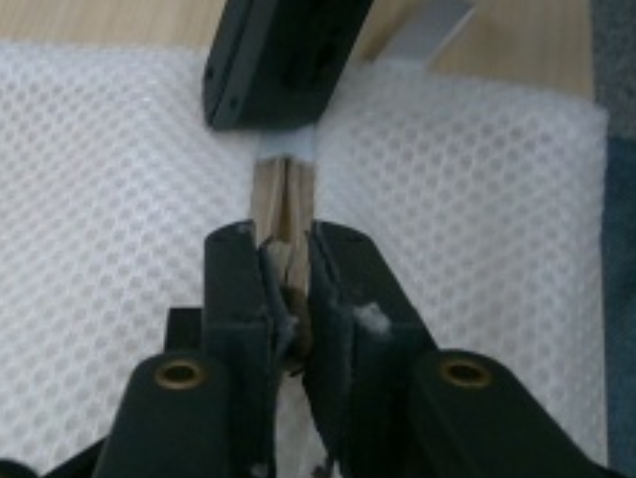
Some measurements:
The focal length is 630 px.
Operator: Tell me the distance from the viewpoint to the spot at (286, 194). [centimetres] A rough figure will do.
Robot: 14cm
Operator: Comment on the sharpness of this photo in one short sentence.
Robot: The photo is somewhat soft and blurry, with little fine detail.
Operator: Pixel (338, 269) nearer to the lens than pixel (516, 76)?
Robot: yes
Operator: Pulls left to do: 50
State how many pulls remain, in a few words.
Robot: 50 pulls
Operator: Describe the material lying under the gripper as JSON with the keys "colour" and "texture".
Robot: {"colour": "white", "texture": "mesh"}
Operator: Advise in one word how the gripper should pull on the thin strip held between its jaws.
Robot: Gently
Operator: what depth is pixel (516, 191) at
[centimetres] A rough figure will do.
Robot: 14cm
